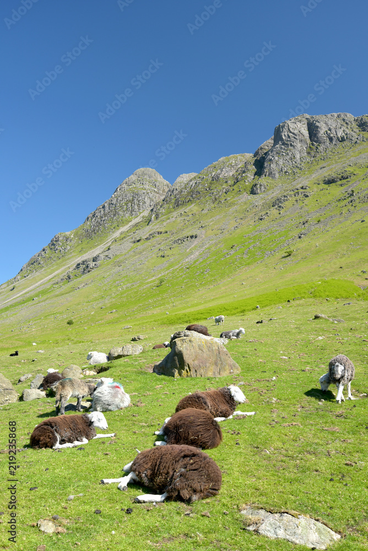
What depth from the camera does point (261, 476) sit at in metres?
8.83

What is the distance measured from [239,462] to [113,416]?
7.42 m

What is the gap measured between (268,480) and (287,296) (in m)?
55.0

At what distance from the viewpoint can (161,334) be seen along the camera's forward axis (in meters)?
44.1

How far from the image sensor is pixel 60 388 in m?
15.6

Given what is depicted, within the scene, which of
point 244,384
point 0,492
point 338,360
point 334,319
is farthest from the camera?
point 334,319

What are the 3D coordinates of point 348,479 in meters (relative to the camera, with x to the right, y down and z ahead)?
(4.69, 5.82, 8.56)

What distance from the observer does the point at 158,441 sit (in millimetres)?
11461

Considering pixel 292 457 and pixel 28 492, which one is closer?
pixel 28 492

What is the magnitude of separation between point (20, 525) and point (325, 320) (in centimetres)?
3555

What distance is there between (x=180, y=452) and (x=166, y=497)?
115cm

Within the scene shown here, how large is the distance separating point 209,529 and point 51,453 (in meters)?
6.68

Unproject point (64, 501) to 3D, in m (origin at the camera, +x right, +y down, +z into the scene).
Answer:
(-3.06, 5.77, 7.68)

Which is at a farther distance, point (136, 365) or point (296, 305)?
point (296, 305)

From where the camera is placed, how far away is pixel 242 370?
846 inches

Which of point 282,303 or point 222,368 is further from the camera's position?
point 282,303

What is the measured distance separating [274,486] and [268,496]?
1.68ft

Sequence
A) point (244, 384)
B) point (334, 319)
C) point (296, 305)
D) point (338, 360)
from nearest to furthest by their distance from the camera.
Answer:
point (338, 360), point (244, 384), point (334, 319), point (296, 305)

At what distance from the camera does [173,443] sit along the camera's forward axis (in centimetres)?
1064

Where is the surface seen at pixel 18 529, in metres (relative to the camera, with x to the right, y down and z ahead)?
(-3.56, 5.46, 6.46)

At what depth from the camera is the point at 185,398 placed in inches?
541

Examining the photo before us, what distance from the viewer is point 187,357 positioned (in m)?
20.7

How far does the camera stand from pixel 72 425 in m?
12.3
